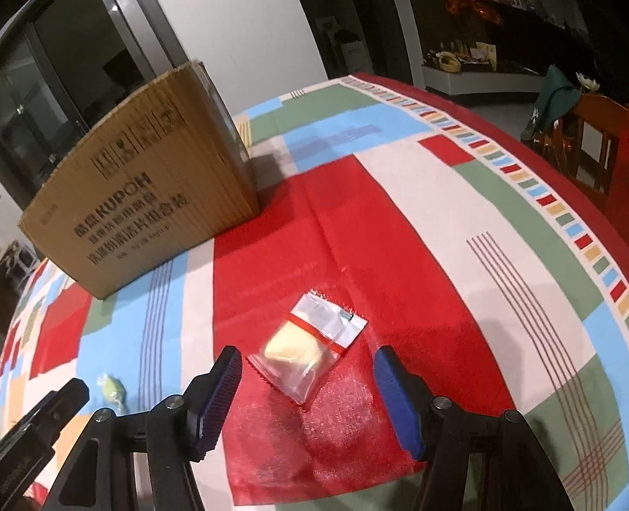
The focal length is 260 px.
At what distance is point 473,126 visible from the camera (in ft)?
0.808

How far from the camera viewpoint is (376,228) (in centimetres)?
18.7

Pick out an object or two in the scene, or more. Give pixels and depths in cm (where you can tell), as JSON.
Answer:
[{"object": "yellow snack", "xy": [309, 349], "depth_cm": 13.5}, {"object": "wooden chair", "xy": [595, 141]}, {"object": "candy", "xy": [109, 389], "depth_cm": 14.6}]

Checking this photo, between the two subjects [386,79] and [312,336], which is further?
[386,79]

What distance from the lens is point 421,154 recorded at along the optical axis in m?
0.234

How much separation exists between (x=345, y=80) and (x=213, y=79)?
0.901 meters

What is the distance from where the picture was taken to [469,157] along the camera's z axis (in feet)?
0.700

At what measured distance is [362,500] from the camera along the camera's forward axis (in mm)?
82

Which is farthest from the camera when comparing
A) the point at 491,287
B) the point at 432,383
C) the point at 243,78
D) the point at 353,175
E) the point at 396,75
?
the point at 396,75

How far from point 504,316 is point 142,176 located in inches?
10.45

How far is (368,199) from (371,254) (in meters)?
0.058

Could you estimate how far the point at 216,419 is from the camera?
7.4cm

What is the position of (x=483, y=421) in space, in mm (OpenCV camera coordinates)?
(57, 53, 61)

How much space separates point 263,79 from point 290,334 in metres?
1.349

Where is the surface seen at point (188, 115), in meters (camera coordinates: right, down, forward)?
(-0.087, -0.100, 0.152)

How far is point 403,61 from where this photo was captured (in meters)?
2.056

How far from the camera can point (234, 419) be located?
126 mm

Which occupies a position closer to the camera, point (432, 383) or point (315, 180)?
point (432, 383)
